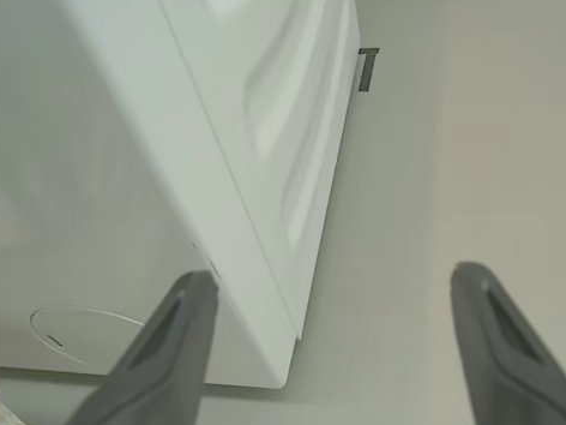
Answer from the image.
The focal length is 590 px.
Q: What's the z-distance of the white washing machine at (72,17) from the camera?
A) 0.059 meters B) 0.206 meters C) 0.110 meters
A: B) 0.206 meters
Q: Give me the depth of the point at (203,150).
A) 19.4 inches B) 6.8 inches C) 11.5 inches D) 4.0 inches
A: C) 11.5 inches
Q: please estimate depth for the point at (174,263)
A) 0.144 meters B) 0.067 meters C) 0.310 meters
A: C) 0.310 meters
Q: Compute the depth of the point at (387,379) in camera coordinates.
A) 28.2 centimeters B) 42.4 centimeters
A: B) 42.4 centimeters
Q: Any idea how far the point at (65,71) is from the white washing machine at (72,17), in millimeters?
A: 23 millimeters.
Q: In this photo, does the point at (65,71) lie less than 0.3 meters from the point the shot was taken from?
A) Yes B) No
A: A) Yes
